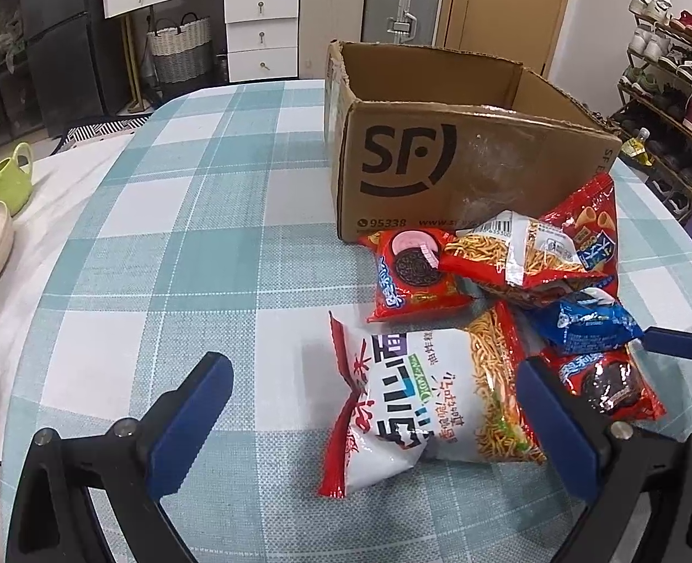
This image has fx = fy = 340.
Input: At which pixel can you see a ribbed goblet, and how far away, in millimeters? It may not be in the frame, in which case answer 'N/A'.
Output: N/A
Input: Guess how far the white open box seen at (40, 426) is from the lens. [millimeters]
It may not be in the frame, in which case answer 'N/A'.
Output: N/A
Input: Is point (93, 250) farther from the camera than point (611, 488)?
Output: Yes
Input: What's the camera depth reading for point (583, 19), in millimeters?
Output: 1777
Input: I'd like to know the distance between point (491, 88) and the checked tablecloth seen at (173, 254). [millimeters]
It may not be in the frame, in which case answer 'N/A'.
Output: 412
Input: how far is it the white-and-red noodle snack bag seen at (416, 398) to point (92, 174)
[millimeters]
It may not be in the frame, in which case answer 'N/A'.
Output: 747
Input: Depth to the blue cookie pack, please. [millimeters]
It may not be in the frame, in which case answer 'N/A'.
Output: 189
